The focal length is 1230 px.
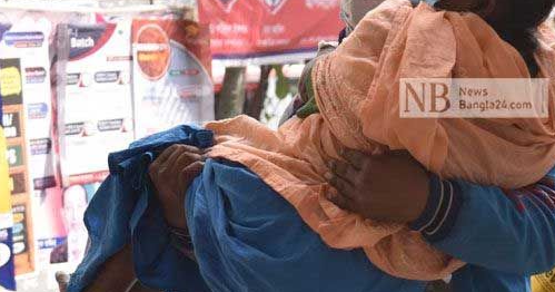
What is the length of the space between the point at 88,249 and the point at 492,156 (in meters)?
0.81

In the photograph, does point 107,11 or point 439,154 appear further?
point 107,11

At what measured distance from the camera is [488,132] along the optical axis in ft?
6.33

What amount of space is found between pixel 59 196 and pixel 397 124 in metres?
2.99

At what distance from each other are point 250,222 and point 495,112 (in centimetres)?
42

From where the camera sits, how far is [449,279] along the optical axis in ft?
6.69

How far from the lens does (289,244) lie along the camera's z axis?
1.93m

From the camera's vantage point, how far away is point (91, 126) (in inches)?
188

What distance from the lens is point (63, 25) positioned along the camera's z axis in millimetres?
4613

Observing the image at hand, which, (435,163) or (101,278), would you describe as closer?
(435,163)

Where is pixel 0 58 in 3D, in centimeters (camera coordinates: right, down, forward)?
(-95, -30, 433)

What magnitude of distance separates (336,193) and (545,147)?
14.0 inches

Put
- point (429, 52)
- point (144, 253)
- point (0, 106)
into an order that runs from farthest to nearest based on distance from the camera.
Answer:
point (0, 106), point (144, 253), point (429, 52)

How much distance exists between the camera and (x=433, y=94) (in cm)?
182

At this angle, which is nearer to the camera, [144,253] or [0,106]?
[144,253]

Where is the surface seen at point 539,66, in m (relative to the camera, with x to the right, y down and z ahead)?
(0.43, -0.13, 1.99)

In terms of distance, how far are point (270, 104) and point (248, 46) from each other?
952mm

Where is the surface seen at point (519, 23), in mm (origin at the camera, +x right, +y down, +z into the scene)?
(395, -198, 1980)

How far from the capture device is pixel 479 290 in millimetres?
2071

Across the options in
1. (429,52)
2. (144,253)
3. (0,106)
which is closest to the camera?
(429,52)

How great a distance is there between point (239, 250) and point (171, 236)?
0.99ft

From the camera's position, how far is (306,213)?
1919 mm

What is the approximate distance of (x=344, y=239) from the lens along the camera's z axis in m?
1.90
